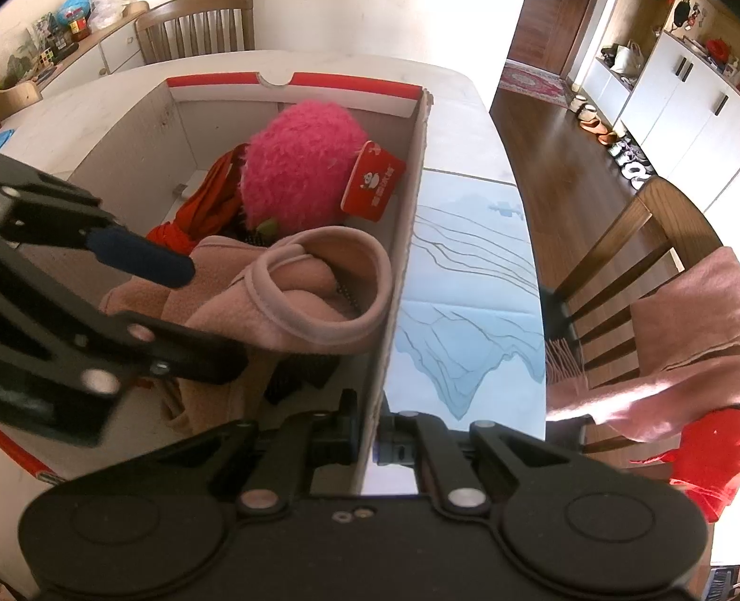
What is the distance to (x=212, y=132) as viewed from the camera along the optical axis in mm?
262

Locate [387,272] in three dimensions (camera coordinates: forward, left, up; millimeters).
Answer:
(138, -7, 11)

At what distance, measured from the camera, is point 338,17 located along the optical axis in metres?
0.895

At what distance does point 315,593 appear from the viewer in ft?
0.106

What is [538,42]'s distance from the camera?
6.722 feet

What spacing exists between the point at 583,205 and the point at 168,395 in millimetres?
1800

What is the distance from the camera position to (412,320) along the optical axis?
9.71 inches

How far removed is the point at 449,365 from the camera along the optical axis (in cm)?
23.3

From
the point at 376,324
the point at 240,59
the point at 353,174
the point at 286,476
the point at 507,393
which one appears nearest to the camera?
the point at 286,476

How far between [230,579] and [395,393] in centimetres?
19.3

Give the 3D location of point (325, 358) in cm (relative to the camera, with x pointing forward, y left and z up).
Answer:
(21.5, 2.8, -3.5)

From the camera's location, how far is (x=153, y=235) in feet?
0.659

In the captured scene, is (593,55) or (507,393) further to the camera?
(593,55)

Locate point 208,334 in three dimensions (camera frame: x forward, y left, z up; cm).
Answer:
(11.2, 5.6, -1.1)

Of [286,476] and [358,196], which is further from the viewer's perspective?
[358,196]

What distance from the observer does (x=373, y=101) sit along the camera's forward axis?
221 millimetres

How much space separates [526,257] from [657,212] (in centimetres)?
33.8

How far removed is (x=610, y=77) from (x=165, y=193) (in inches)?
112.59

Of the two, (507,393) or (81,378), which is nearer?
(81,378)

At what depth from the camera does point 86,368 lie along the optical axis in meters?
0.063

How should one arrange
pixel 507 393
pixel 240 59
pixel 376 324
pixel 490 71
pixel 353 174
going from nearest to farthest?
pixel 376 324
pixel 353 174
pixel 507 393
pixel 240 59
pixel 490 71

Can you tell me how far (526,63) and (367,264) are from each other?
3.179 m

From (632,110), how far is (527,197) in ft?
4.283
